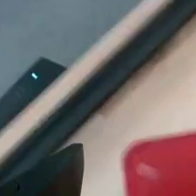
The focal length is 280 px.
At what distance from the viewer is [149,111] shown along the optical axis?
0.220 m

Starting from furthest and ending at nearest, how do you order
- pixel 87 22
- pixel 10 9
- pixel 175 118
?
pixel 10 9 → pixel 87 22 → pixel 175 118

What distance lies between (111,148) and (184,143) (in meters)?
0.095

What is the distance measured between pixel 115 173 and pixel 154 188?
0.292 ft

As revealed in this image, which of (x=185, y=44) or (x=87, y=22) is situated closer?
(x=185, y=44)

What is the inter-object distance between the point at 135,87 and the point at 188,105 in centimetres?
4.5

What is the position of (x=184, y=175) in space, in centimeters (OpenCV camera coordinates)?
(3.8, 3.4, 12.0)

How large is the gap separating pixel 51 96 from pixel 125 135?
0.218ft

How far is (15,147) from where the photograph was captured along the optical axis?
0.216 meters

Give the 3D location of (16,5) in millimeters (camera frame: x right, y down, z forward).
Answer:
(-392, -447, 1437)

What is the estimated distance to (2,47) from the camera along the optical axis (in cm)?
135.3

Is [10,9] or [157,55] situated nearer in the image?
[157,55]

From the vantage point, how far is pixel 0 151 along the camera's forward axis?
8.64 inches

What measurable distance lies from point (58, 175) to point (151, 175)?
0.058 metres

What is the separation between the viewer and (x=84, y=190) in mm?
208

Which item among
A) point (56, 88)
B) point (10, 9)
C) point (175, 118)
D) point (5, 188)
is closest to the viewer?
point (5, 188)

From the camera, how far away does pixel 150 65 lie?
0.234 metres

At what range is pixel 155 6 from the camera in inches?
9.42

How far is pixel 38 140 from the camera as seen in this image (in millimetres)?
213

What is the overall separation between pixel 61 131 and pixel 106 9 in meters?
1.178

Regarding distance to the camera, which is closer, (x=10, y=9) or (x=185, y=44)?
(x=185, y=44)

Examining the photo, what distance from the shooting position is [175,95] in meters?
0.220

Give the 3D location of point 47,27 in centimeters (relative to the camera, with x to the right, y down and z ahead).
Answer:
(-22.7, -32.3, 134.3)
